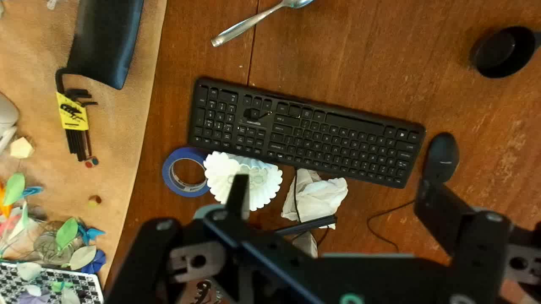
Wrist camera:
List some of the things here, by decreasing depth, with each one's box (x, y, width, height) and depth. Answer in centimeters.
- green artificial leaf: [24, 285, 18, 12]; 79.8 cm
- black and white checkered board: [0, 262, 104, 42]; 79.4 cm
- green artificial leaf: [51, 282, 22, 11]; 79.2 cm
- green artificial leaf: [16, 262, 26, 19]; 76.6 cm
- green artificial leaf: [69, 245, 28, 25]; 74.1 cm
- green artificial leaf: [56, 218, 22, 32]; 71.7 cm
- blue tape roll: [162, 147, 48, 50]; 67.5 cm
- green artificial leaf: [3, 173, 22, 33]; 67.5 cm
- crumpled white tissue: [281, 168, 67, 54]; 66.3 cm
- crumpled white tissue: [203, 151, 79, 60]; 64.4 cm
- black computer mouse: [423, 133, 36, 50]; 59.7 cm
- black keyboard: [189, 78, 237, 110]; 59.7 cm
- metal spoon: [211, 0, 103, 47]; 54.1 cm
- black measuring cup: [472, 26, 69, 52]; 53.9 cm

